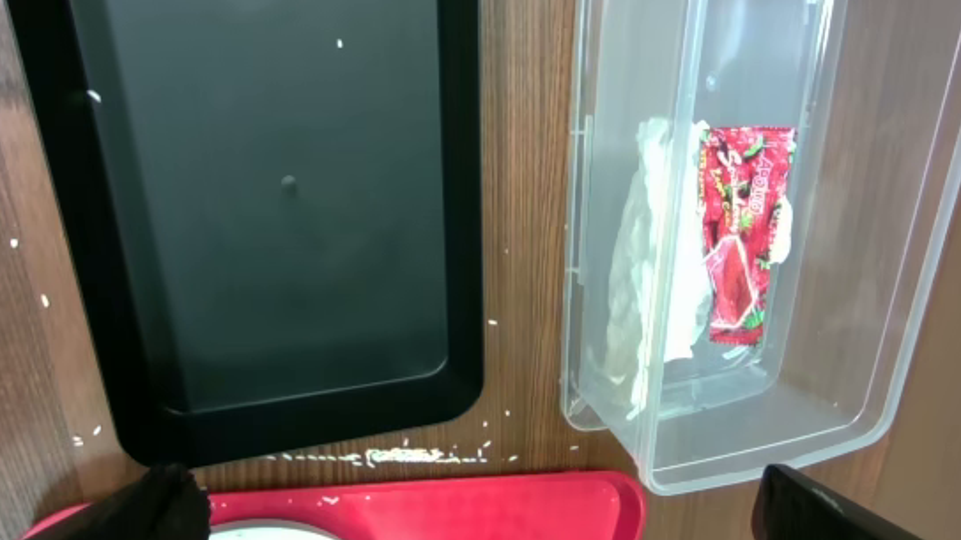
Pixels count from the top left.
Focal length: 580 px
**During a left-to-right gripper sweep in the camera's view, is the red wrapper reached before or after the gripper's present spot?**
After

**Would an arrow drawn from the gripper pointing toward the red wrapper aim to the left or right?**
Right

